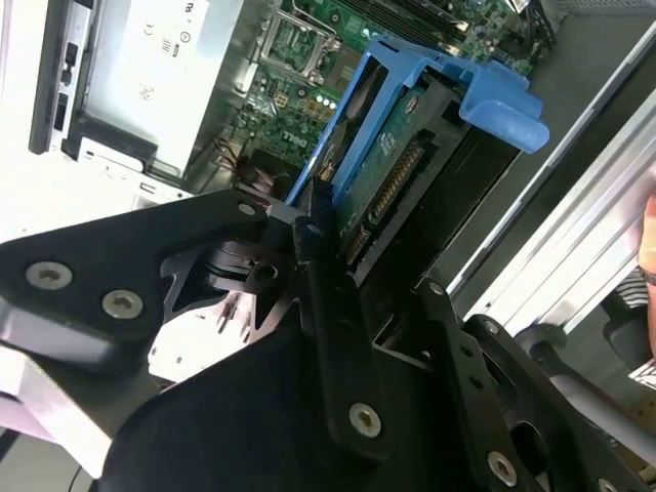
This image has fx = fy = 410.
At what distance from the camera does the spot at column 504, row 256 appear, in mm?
Approximately 320 mm.
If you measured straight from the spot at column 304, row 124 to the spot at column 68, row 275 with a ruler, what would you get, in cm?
Approximately 38.1 cm.
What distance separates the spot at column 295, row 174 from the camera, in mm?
Approximately 384 mm.
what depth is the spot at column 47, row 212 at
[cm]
Approximately 49.8 cm.
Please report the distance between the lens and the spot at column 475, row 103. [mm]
Approximately 93 mm.
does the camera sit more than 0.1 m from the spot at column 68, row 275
No.
